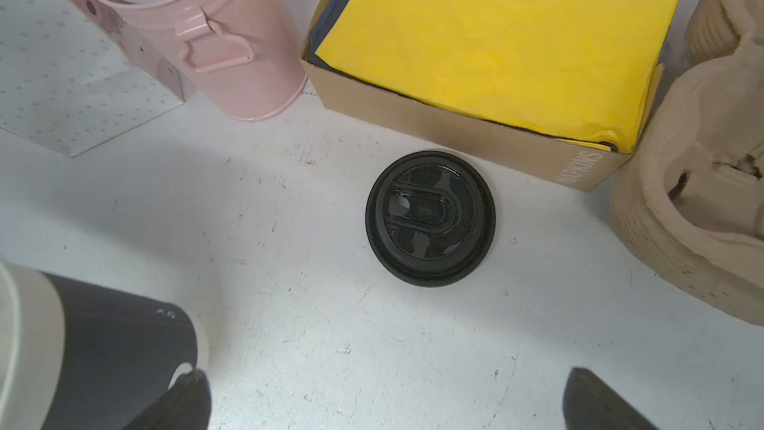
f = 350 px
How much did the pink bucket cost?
Can't tell from the photo.
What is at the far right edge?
It is a molded cardboard drink carrier, partly out of view.
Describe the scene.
A round black cup lid lies on a white speckled surface, between the dark tips of a gripper at the bottom edge. Around it are a pink metal bucket, a cardboard box with something yellow in it, a molded cardboard drink carrier, and a black and white object at the lower left.
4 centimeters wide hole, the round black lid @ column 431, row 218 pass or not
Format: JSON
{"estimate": false}
